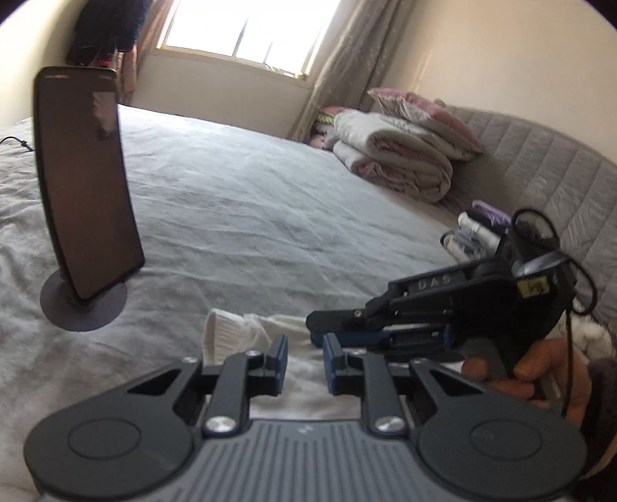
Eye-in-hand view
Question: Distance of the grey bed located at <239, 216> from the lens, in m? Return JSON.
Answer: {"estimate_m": 0.434}

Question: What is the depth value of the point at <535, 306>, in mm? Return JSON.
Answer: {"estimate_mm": 155}

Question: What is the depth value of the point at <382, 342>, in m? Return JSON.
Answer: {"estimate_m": 0.216}

